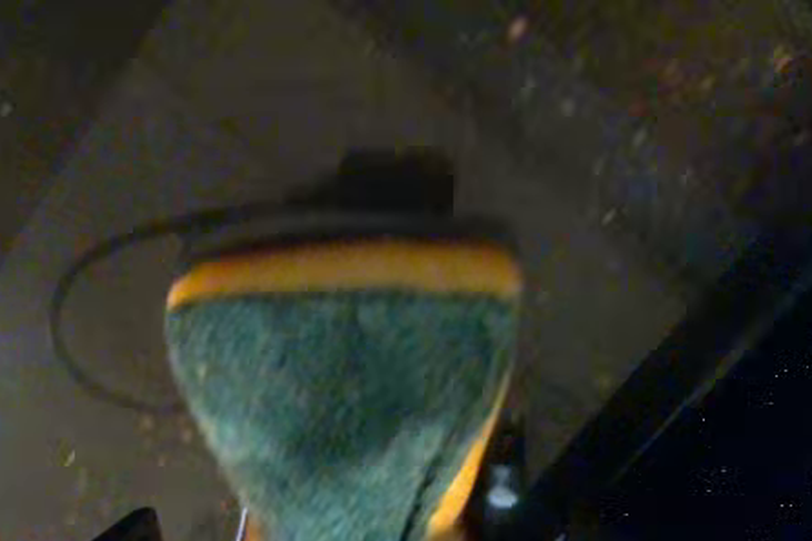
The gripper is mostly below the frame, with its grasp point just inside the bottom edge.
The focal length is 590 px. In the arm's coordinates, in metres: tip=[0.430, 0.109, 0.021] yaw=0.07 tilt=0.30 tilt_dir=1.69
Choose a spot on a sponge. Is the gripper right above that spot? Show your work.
Sponge: at (337, 438)
Spot straight below the gripper: (362, 538)
Gap right in the image ≈ -0.004 m
Gap up in the image ≈ 0.019 m
Image right, in the arm's axes = (cos(yaw), sin(yaw)) = (cos(0.07), sin(0.07)) = (0.998, 0.070)
Image up, in the arm's axes = (-sin(yaw), cos(yaw)) = (-0.070, 0.998)
Move = gap right · image right + gap up · image up = -0.004 · (0.998, 0.070) + 0.019 · (-0.070, 0.998) = (-0.005, 0.019) m
New position = tip + move = (0.430, 0.109) + (-0.005, 0.019) = (0.425, 0.128) m
Distance to move = √((-0.005)² + 0.019²) = 0.01965 m
Lined up (within 0.02 m)? 0.01965 < 0.02, so yes
